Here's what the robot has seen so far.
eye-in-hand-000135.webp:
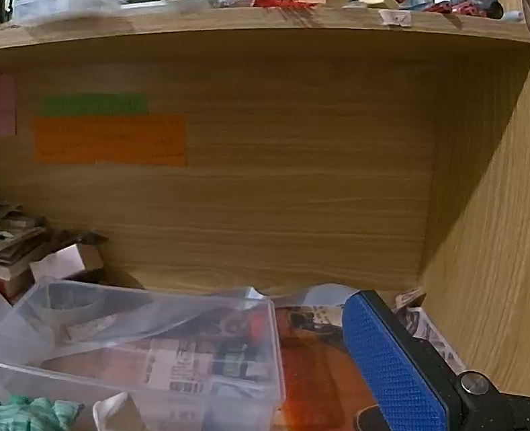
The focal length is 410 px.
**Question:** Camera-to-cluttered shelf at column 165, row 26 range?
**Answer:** 25.2 cm

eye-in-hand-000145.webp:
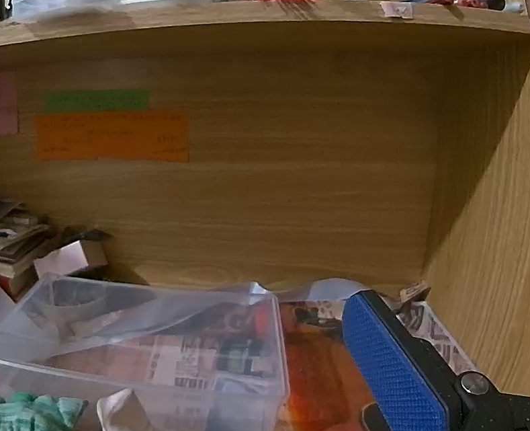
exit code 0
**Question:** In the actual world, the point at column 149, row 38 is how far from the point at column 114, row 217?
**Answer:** 28.0 cm

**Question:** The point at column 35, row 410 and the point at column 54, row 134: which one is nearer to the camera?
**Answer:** the point at column 35, row 410

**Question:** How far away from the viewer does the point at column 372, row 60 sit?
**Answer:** 46.0 cm

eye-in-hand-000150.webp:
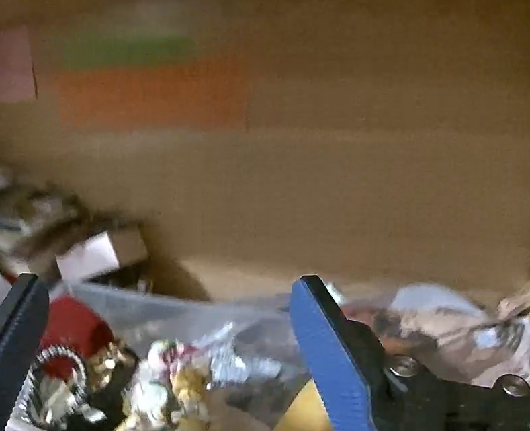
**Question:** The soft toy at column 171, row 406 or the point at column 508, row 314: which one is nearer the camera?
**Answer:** the soft toy at column 171, row 406

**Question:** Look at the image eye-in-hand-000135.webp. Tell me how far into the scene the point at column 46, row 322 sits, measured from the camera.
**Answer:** 41.1 cm

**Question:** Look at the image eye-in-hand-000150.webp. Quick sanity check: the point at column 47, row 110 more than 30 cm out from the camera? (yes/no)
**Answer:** yes

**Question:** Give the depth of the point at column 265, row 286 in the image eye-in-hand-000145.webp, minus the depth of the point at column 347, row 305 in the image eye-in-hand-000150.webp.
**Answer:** 12.0 cm

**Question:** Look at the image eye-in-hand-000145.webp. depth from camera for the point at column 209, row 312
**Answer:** 43.4 cm

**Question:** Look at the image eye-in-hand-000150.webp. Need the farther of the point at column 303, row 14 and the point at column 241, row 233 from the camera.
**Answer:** the point at column 241, row 233

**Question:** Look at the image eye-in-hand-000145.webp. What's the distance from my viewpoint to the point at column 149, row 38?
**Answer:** 29.7 cm

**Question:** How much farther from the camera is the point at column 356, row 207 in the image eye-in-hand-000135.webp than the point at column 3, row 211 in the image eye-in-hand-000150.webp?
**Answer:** 15.1 cm

